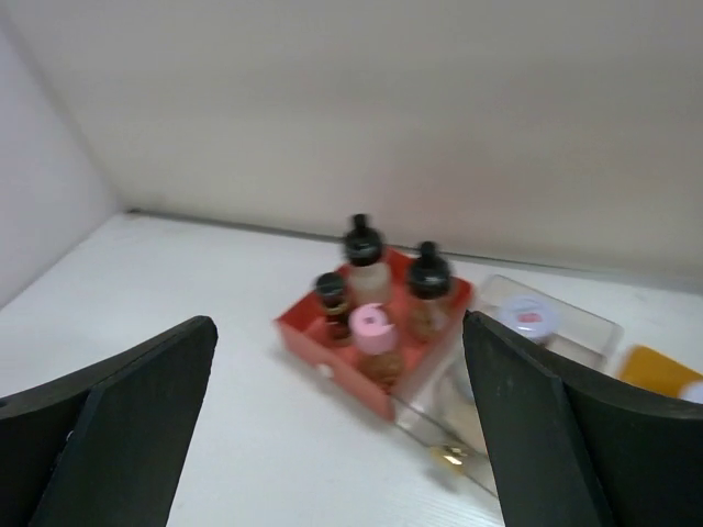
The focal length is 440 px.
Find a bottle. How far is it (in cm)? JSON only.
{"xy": [369, 273], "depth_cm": 57.3}
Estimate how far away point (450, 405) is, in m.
0.436
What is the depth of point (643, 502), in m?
0.061
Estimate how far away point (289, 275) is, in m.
0.698
